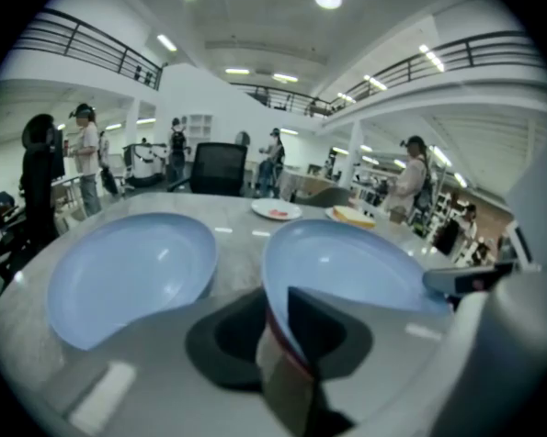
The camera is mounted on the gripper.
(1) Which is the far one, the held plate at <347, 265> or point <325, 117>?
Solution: Point <325, 117>.
